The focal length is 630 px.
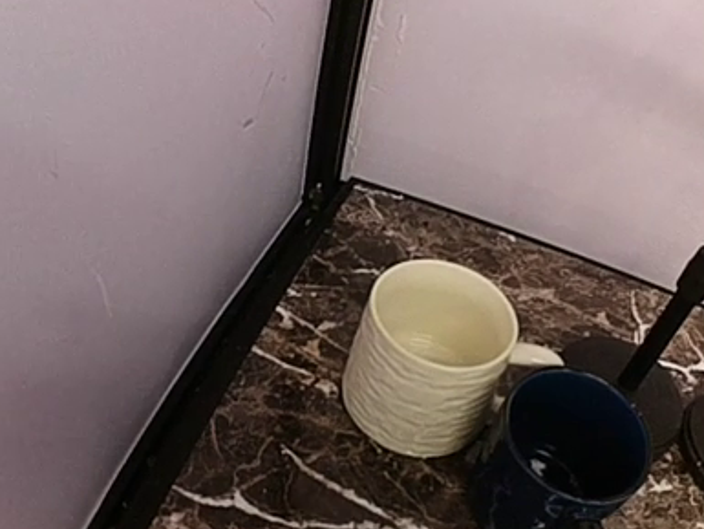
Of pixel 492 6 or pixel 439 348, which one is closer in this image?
pixel 439 348

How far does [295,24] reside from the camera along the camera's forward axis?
1.474ft

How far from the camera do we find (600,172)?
1.770ft

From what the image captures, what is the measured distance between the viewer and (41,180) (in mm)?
238

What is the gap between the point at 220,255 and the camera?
1.516 feet

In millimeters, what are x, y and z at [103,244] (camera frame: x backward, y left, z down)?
(-301, 125, -12)

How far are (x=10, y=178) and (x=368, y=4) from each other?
1.254 feet

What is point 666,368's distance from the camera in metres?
0.446

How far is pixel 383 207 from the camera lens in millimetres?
576

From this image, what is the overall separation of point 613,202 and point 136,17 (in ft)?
1.472

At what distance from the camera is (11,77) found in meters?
0.200

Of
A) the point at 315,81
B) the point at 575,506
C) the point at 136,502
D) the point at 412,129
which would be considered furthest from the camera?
the point at 412,129

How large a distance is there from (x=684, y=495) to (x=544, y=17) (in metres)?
0.392

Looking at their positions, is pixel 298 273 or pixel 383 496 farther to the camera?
pixel 298 273

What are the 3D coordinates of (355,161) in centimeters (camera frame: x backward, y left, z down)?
(-63.1, -0.3, -10.3)

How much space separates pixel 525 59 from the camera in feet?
1.664

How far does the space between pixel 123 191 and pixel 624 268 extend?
0.478m

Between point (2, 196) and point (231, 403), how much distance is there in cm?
21.9

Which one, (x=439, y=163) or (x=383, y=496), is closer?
(x=383, y=496)

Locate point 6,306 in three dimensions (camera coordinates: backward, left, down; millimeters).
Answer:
(-236, 145, 14)

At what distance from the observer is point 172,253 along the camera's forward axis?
0.385 metres

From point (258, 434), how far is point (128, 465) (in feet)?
0.312

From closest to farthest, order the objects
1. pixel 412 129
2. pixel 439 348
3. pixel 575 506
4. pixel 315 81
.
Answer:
pixel 575 506 → pixel 439 348 → pixel 315 81 → pixel 412 129
